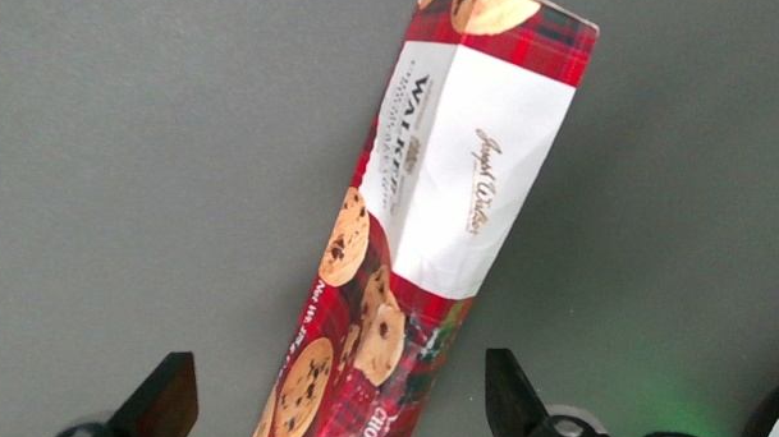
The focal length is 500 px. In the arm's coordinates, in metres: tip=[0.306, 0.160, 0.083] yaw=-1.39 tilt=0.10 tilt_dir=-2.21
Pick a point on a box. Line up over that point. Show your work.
Box: at (397, 300)
Going straight down, the gripper lands at: (336, 284)
Gap right in the picture ≈ 0.019 m
Gap up in the picture ≈ 0.021 m (measured parallel to the ground, though from here the point appears below the landing spot)
Picture right, in the arm's axes = (cos(yaw), sin(yaw)) = (cos(-1.39), sin(-1.39)) = (0.180, -0.984)
Picture up, in the arm's axes = (-sin(yaw), cos(yaw)) = (0.984, 0.180)
Move = gap right * picture right + gap up * picture up = 0.019 * (0.180, -0.984) + 0.021 * (0.984, 0.180) = (0.024, -0.015) m
Goal = tip + move = (0.306, 0.160) + (0.024, -0.015) = (0.330, 0.145) m
Length of the move = sqrt(0.024^2 + (-0.015)^2) = 0.028 m
Lined up before moving (within 0.02 m)? 0.028 >= 0.02, so no
